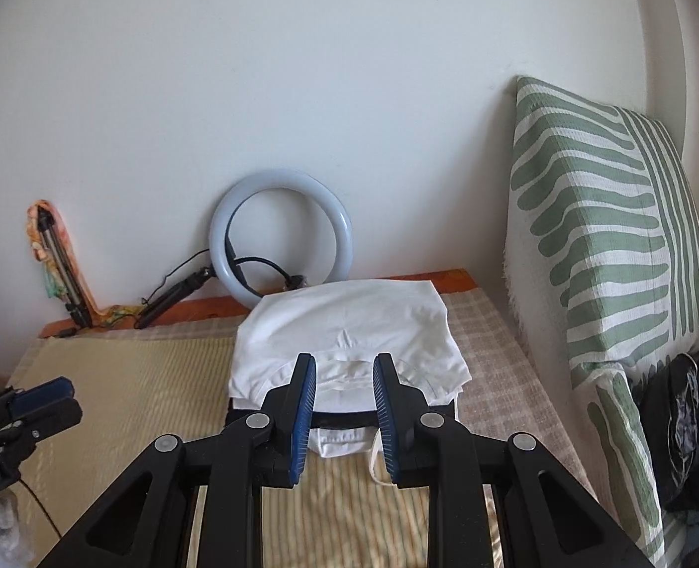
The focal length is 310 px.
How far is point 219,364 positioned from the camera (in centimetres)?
42.4

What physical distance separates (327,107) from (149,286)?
49.5 cm

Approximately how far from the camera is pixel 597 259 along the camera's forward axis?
0.33 metres

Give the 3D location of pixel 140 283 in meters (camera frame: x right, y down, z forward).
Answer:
(-0.443, 0.000, 0.529)

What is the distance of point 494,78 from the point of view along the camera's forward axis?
0.41m

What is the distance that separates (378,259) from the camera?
1.838 ft

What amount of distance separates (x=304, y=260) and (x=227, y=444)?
18.89 inches

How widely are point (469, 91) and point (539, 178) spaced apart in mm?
197

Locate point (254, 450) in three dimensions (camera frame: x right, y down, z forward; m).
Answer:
(-0.023, 0.042, 0.065)

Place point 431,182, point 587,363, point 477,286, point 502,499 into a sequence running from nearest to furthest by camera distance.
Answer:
point 502,499
point 587,363
point 431,182
point 477,286

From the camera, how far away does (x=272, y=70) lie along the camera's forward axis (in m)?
0.39

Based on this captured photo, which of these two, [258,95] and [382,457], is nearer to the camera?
[382,457]

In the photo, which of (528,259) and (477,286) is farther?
(477,286)

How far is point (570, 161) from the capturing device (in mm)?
367

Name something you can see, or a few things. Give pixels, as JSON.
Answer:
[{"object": "ring light", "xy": [283, 239]}, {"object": "green-striped pillow", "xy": [609, 232]}]

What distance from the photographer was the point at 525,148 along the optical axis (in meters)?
0.41

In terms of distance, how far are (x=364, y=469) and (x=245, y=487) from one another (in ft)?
0.87

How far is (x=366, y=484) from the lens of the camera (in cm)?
25.3
